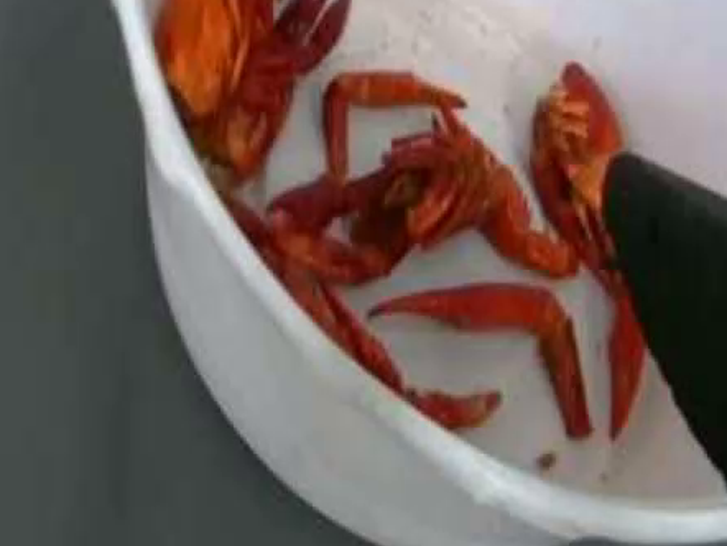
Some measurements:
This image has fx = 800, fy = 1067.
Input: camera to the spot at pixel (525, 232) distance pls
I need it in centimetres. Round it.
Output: 31 centimetres
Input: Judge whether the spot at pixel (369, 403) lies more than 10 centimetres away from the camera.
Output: yes
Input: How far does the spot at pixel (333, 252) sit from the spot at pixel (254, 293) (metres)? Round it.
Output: 0.09 metres
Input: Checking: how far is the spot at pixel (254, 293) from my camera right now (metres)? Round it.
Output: 0.18 metres
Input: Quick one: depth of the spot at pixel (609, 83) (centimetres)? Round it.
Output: 33 centimetres
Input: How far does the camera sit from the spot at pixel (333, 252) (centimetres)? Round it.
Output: 27 centimetres
